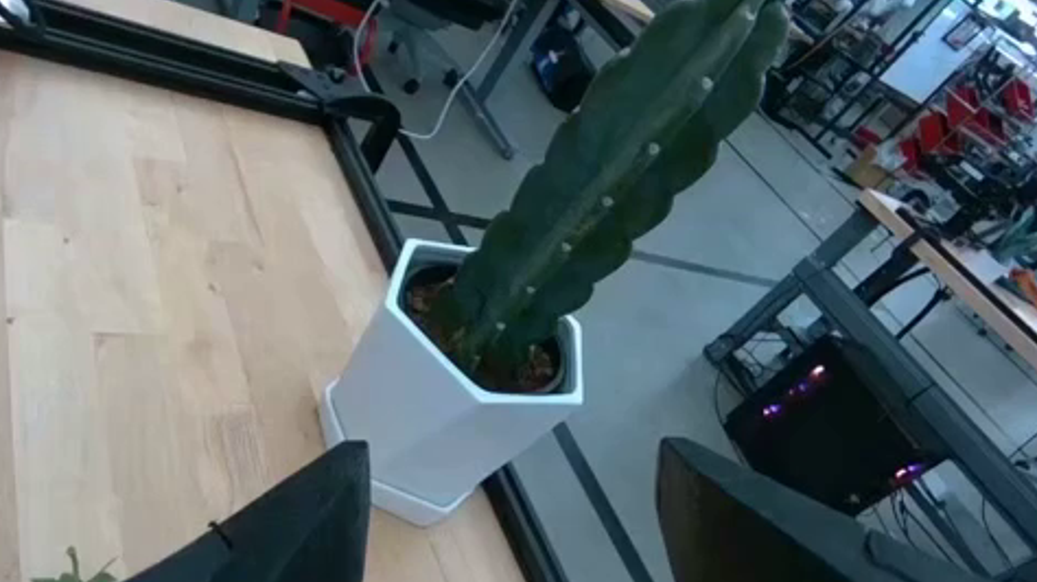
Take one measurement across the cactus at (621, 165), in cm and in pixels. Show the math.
True size: about 6.6 cm
Edge pixels: (562, 122), (670, 201)
Size in pixels = sqrt((670 - 562)^2 + (201 - 122)^2) = 134 px
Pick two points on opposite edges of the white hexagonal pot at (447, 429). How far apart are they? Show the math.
True size: about 11.6 cm
Edge pixels: (363, 336), (526, 447)
Size in pixels = sqrt((526 - 363)^2 + (447 - 336)^2) = 197 px
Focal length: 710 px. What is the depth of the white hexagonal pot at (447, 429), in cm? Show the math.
Distance from the camera = focal length * true size / size in pixels = 710 * 11.6 / 197 = 41.8 cm
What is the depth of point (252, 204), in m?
0.62
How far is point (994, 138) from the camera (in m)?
4.22
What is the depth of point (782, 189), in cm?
497.4
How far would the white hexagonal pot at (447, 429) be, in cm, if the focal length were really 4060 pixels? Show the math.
Distance from the camera = focal length * true size / size in pixels = 4060 * 11.6 / 197 = 239.1 cm
